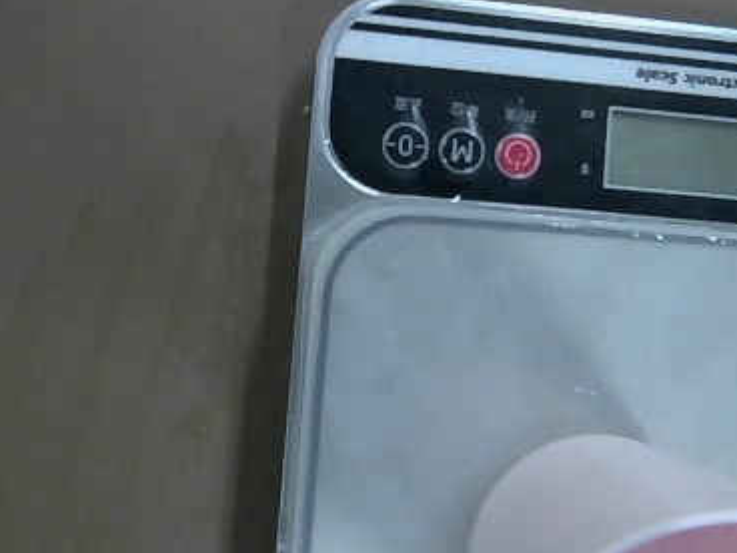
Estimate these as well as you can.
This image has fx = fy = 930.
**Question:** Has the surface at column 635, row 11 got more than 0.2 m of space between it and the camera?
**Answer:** Yep.

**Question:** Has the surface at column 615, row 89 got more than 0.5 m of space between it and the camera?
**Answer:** Nope.

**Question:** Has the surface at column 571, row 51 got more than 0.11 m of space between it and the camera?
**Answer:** Yep.

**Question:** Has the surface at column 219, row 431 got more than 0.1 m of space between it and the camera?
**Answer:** Yep.

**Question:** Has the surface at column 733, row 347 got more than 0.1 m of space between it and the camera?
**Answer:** Yep.

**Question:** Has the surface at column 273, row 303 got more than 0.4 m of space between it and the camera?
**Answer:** Nope.

